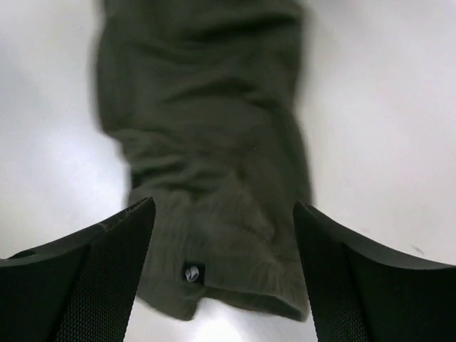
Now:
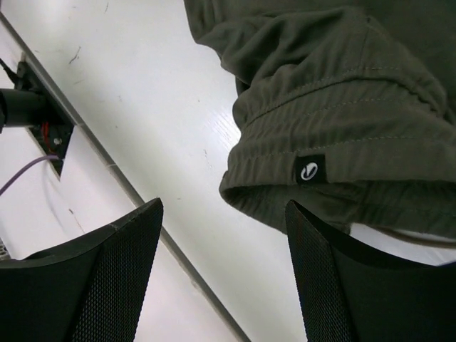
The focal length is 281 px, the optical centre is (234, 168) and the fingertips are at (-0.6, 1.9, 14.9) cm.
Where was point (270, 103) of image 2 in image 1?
[165, 211]
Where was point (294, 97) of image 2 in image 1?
[188, 219]
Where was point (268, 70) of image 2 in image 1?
[168, 183]
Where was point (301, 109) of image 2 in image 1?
[192, 229]
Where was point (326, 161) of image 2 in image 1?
[205, 271]
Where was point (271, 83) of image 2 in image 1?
[171, 200]
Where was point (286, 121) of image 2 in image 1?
[180, 233]
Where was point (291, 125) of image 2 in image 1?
[184, 238]
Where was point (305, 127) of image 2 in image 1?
[194, 243]
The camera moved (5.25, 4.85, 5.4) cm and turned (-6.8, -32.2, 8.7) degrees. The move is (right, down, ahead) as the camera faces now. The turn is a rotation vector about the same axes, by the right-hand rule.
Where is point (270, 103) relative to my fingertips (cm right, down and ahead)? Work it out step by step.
Match in image 1: (165, 211)
Lens distortion: small
Without the rotation = (165, 211) rotated by (6.8, 32.2, -8.7) degrees = (332, 175)
Disparity in y = 175 − 103 = 72 px
Pixels from centre = 175 − 168 = 7 px
Depth = (focal length × move down − pixels from centre × move ahead) / disparity = (281 × 4.85 − 7 × 5.4) / 72 = (1362.85 − 37.8) / 72 = 1325.05 / 72 = 18.4 cm
Right of the camera = (x − centre x) × depth / focal length = (270 − 234) × 18.4 / 281 = 2.4 cm
Down from the camera = (y − centre y) × depth / focal length = (103 − 168) × 18.4 / 281 = -4.3 cm
From the fingertips = (right, down, depth) − fingertips = (2.4, -4.3, 18.4) − (-0.6, 1.9, 14.9) = (3.0, -6.2, 3.5) cm
Between the fingers? no
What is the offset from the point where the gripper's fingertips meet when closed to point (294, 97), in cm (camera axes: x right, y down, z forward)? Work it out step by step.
Match in image 1: (188, 219)
Lens distortion: small
Without the rotation = (188, 219) rotated by (6.8, 32.2, -8.7) degrees = (358, 181)
Disparity in y = 181 − 97 = 84 px
Pixels from centre = 181 − 168 = 13 px
Depth = (focal length × move down − pixels from centre × move ahead) / disparity = (281 × 4.85 − 13 × 5.4) / 84 = (1362.85 − 70.2) / 84 = 1292.65 / 84 = 15.4 cm
Right of the camera = (x − centre x) × depth / focal length = (294 − 234) × 15.4 / 281 = 3.3 cm
Down from the camera = (y − centre y) × depth / focal length = (97 − 168) × 15.4 / 281 = -3.9 cm
From the fingertips = (right, down, depth) − fingertips = (3.3, -3.9, 15.4) − (-0.6, 1.9, 14.9) = (3.9, -5.8, 0.5) cm
Between the fingers? no
